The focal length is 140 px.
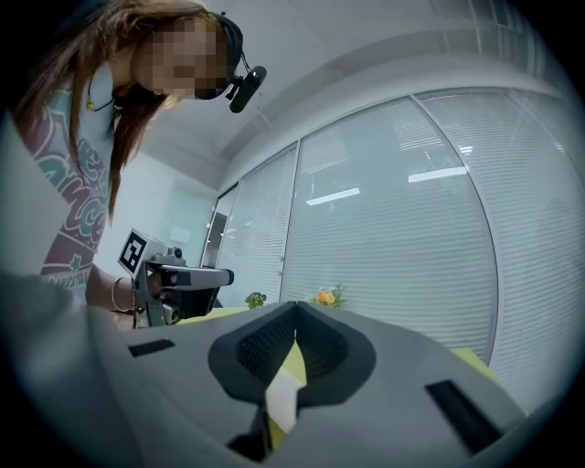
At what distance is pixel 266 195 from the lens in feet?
4.271

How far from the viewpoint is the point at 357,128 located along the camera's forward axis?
0.841m

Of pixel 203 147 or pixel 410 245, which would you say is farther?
pixel 203 147

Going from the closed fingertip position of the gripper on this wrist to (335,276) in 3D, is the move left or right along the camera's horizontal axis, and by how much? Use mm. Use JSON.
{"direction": "right", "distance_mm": 208}

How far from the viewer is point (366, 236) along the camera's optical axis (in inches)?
24.03

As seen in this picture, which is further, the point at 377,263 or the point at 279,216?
the point at 279,216

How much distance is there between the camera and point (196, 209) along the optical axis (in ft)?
7.014

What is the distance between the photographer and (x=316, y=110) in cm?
125.7

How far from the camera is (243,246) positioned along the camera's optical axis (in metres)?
1.258

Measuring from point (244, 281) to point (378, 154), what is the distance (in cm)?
133.0

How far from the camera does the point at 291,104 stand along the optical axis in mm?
1702

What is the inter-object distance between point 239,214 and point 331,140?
48.09 inches

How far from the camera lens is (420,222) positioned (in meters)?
0.468

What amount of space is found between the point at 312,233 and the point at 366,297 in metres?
0.452

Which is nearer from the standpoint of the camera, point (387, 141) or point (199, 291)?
point (199, 291)

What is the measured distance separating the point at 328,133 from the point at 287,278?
1.203 m

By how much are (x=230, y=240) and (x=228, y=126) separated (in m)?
2.153

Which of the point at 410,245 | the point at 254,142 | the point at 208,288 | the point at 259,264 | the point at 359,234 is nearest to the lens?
the point at 208,288

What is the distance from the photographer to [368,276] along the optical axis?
0.550 meters

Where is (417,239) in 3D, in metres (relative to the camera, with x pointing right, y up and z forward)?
(0.509, -0.029, 0.463)

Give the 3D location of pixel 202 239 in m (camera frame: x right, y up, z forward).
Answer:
(-1.628, -0.122, 2.162)

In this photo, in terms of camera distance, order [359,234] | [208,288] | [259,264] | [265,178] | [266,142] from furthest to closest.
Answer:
[266,142], [265,178], [259,264], [359,234], [208,288]

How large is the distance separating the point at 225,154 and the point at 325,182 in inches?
111.23

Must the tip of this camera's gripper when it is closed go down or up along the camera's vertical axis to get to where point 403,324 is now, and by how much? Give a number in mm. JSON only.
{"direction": "down", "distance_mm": 304}

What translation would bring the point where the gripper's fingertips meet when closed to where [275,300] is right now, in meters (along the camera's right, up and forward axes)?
(-0.116, -0.374, 0.713)

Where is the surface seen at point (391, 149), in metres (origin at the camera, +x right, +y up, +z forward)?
(0.565, 0.489, 0.634)

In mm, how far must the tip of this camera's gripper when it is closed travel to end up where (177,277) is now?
146
